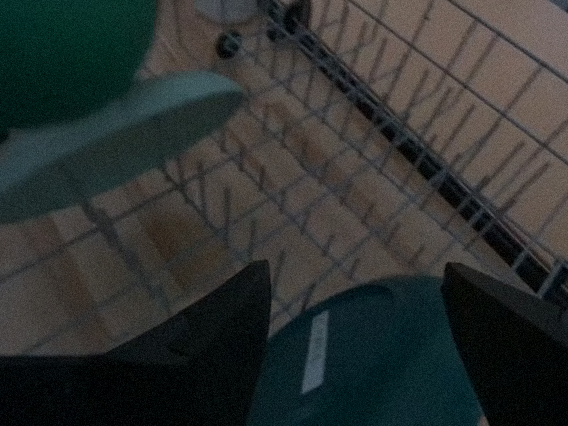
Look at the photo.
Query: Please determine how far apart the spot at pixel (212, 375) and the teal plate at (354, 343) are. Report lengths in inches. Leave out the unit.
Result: 5.7
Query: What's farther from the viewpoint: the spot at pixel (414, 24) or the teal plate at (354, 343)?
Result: spot at pixel (414, 24)
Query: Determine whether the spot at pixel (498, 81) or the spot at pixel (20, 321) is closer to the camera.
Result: spot at pixel (20, 321)
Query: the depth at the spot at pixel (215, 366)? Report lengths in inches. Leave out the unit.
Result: 2.7
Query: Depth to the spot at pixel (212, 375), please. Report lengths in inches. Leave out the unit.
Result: 2.6
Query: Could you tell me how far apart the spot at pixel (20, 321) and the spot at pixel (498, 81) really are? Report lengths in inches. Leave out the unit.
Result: 30.3
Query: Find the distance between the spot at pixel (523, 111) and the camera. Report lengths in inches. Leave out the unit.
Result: 24.7
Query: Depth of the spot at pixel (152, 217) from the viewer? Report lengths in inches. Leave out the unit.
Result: 16.5
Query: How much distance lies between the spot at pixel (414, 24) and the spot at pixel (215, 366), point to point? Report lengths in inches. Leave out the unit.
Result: 32.0
